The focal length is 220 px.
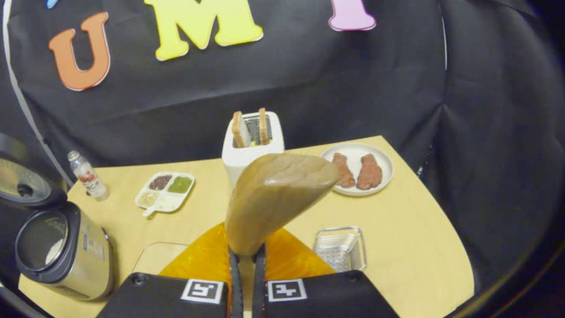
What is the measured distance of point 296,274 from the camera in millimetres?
88

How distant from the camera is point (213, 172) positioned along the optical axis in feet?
2.083

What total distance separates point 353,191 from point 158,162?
72.0 cm

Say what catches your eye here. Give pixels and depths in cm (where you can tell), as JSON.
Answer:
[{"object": "small clear bottle", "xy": [87, 175]}, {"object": "plate", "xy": [379, 155], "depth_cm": 58.2}, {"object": "pale wooden table", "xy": [416, 239]}, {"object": "clear square container", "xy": [341, 246]}, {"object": "divided dish", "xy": [165, 191], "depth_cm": 54.6}, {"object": "toaster", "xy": [251, 153], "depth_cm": 42.5}]

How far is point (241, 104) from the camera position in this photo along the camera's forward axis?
696 mm

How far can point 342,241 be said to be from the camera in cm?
34.2

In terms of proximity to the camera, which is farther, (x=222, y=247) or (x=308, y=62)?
(x=308, y=62)

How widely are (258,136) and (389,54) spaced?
0.619 metres

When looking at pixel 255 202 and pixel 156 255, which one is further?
pixel 156 255

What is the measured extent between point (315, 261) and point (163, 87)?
0.737m

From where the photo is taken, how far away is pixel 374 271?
0.326 m

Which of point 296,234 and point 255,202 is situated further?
point 296,234

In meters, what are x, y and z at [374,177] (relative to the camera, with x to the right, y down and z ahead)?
(0.237, 0.057, 0.527)

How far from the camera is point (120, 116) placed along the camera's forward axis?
63.4 cm

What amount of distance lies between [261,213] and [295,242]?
0.047m

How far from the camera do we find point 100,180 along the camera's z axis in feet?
1.666

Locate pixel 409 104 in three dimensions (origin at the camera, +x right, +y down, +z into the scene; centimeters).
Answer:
(55.6, -23.4, 79.3)

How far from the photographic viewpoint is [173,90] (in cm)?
62.7
